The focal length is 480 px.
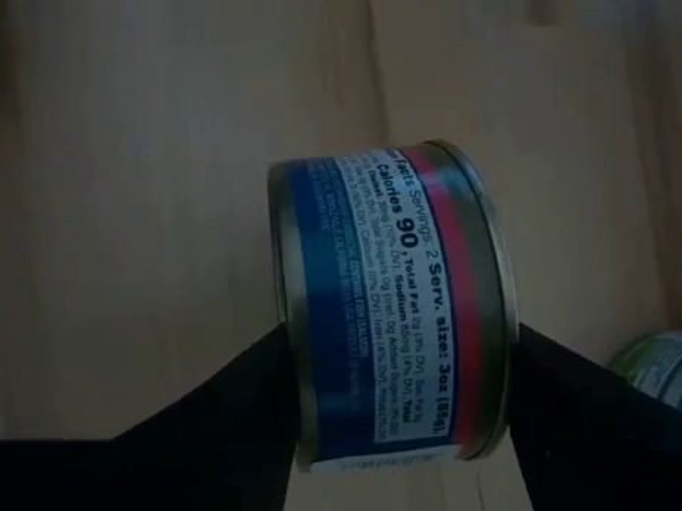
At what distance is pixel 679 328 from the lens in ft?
0.650

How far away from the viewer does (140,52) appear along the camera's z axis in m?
0.167

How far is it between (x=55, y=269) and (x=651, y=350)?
21.2 centimetres

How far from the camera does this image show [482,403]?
90mm

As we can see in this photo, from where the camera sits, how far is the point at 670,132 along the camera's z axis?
0.208 meters

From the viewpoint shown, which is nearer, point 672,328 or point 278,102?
point 278,102

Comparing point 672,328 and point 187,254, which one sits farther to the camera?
point 672,328

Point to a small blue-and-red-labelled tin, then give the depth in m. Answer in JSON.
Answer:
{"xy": [388, 316], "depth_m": 0.085}

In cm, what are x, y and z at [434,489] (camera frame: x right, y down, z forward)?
(3.4, 8.6, 17.1)

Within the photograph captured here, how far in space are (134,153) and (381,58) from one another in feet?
0.322

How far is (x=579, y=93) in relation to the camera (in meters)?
0.200

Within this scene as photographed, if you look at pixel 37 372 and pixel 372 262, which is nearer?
pixel 372 262

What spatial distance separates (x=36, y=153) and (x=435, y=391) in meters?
0.149

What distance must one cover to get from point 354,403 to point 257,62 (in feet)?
0.447

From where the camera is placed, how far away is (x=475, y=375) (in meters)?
0.087

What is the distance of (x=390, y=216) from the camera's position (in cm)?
9.1

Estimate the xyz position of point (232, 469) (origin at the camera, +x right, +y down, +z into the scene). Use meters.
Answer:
(-0.014, 0.027, 0.060)

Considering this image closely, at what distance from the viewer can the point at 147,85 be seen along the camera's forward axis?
16.6 centimetres
